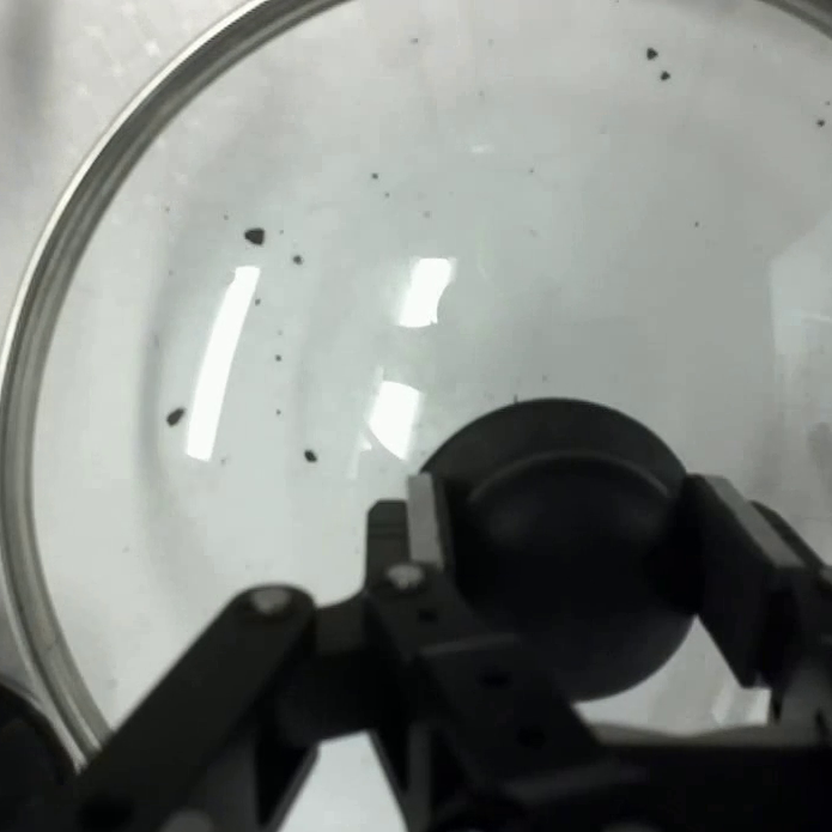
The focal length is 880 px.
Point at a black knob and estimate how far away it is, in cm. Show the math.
Position in the image: (566, 563)
Endpoints: (535, 400), (616, 692)
Span in the image = sqrt((616 - 535)**2 + (692 - 400)**2) = 303 px
Actual span ~ 5.6 cm
Depth = focal length * actual span / span in the image = 880 * 5.6 / 303 = 16.3 cm
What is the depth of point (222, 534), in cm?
29.3
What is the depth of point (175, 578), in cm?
29.7
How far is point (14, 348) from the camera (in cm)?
19.6
